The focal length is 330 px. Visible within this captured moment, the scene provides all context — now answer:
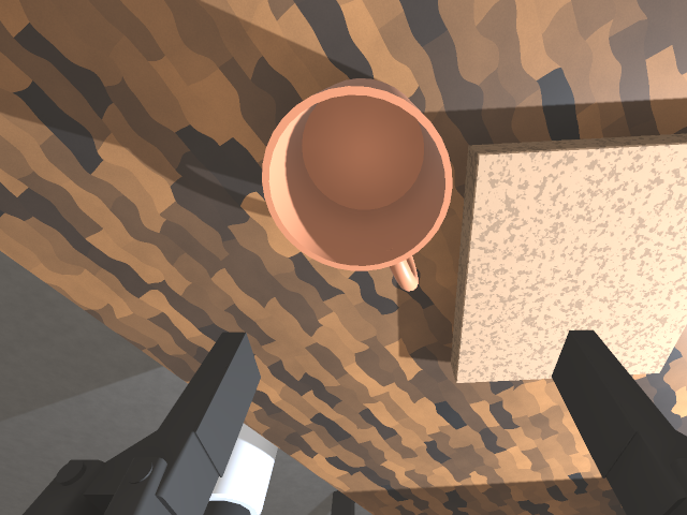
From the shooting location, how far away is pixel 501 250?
0.208 meters

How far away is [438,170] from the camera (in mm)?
152

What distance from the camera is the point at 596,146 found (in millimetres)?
172

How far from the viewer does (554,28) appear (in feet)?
0.539

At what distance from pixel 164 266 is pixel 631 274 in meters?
0.343

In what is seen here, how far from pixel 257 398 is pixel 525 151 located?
1.063ft

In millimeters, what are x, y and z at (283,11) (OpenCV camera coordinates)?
(-29, -129, 177)

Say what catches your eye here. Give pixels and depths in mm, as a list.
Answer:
- box (596, 244): 199 mm
- mug (359, 178): 214 mm

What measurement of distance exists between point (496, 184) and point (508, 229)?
0.033 meters

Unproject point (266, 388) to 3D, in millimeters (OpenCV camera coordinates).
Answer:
(-71, 129, 336)

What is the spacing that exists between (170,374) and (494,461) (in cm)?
168.5

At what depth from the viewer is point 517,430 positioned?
34.5 centimetres

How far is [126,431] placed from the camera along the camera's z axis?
6.470 ft

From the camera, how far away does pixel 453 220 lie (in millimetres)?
226

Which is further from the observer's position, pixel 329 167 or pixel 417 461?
pixel 417 461

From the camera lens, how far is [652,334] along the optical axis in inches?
9.15
